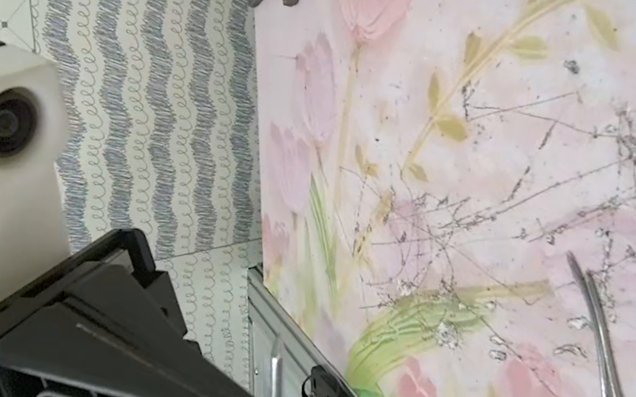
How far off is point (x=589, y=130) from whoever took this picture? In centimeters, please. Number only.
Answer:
29.5
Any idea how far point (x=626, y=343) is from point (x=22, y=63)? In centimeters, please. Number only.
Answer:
30.1
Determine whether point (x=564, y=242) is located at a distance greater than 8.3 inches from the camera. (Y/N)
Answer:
Y
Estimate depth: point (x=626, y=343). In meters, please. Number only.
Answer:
0.301
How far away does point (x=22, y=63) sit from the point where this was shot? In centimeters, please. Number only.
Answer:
13.8
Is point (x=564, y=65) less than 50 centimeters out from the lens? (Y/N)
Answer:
Y
